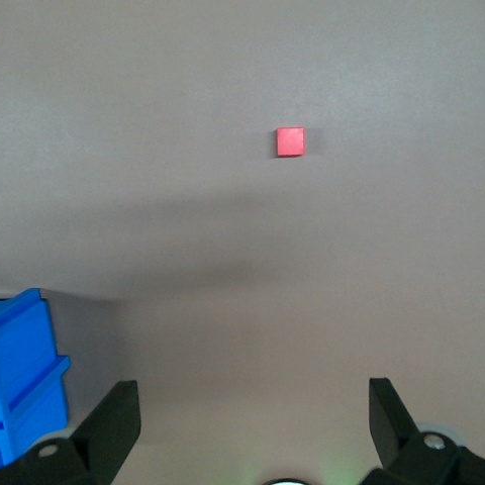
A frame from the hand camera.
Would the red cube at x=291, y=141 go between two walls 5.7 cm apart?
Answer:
yes
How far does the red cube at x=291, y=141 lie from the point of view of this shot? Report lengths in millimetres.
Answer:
508 mm
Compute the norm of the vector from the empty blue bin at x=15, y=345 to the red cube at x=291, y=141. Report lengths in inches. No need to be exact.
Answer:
18 in
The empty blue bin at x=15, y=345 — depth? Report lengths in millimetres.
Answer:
520 mm
